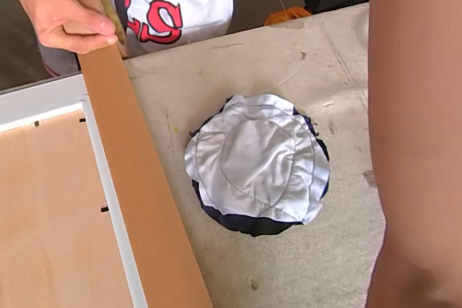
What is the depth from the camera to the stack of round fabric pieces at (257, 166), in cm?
34.8
